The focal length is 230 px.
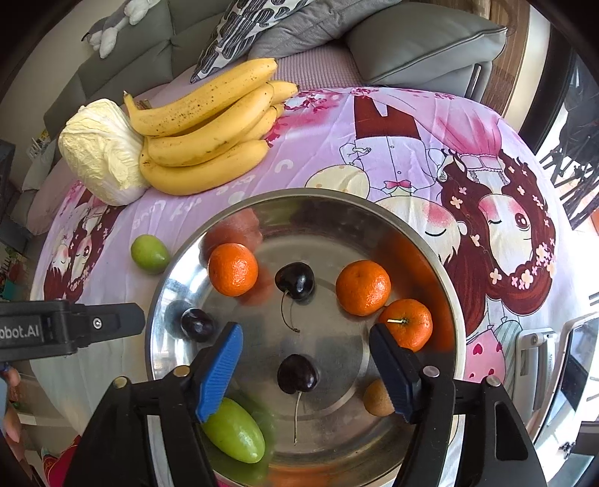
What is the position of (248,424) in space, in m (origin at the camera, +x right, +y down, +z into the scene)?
(-0.038, 0.110, 0.128)

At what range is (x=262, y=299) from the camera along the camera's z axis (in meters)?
0.182

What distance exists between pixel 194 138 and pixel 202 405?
9.43 inches

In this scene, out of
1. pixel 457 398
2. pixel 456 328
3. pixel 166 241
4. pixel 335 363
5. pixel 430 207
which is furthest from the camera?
pixel 166 241

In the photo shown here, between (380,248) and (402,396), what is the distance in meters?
0.118

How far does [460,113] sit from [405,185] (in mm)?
205

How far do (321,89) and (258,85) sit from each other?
0.166 meters

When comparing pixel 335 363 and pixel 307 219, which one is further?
pixel 307 219

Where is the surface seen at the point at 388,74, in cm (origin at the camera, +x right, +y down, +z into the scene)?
(13.8, -31.1, 26.2)

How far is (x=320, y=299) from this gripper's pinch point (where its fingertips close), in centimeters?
4.7

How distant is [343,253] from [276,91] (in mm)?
209

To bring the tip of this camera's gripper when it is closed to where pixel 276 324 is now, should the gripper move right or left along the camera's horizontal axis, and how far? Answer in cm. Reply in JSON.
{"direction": "left", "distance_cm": 2.2}

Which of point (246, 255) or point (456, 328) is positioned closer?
point (456, 328)

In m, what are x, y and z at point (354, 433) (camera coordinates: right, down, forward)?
(0.037, 0.123, 0.131)

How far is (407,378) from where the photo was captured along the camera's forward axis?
69 millimetres

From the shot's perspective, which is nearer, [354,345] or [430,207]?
[354,345]

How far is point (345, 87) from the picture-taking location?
31.0cm

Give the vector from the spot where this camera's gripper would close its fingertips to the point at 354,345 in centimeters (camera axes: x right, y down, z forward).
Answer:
(3.6, 2.2, 2.8)

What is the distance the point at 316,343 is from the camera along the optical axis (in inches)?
6.39

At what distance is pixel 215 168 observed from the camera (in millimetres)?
226

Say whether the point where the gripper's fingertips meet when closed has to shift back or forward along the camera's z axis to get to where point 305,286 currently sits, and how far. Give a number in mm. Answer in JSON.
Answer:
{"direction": "forward", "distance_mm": 32}

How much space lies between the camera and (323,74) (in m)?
0.321

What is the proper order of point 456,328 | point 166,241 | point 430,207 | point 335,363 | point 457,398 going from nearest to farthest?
point 457,398
point 456,328
point 335,363
point 430,207
point 166,241

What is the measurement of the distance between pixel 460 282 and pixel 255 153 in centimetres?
23.9

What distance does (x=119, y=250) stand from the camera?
23.5 centimetres

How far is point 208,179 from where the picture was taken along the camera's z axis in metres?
0.230

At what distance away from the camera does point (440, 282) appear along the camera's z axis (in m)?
0.131
